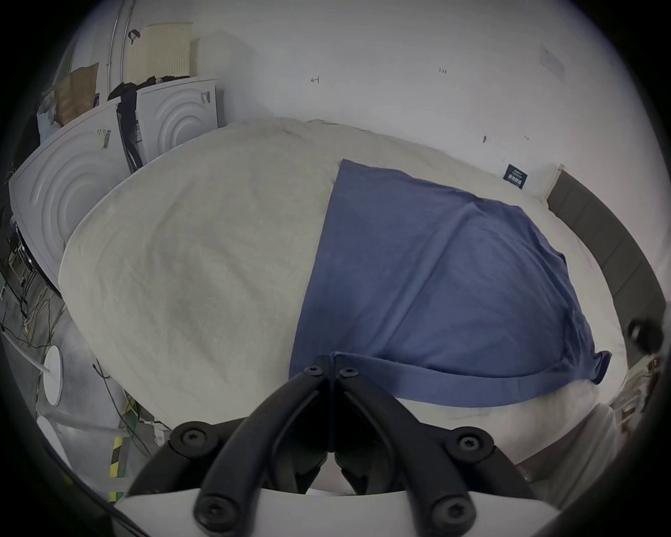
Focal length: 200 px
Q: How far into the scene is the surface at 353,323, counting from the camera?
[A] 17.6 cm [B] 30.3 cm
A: [A] 17.6 cm
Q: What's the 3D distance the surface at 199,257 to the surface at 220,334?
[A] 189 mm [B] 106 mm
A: [B] 106 mm
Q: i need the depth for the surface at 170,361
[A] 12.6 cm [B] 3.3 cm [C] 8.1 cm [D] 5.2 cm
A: [A] 12.6 cm
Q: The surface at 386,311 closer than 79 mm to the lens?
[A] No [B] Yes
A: [A] No
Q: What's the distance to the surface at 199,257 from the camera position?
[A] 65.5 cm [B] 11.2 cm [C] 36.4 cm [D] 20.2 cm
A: [D] 20.2 cm
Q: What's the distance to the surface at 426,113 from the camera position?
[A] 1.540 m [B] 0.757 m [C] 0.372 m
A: [B] 0.757 m
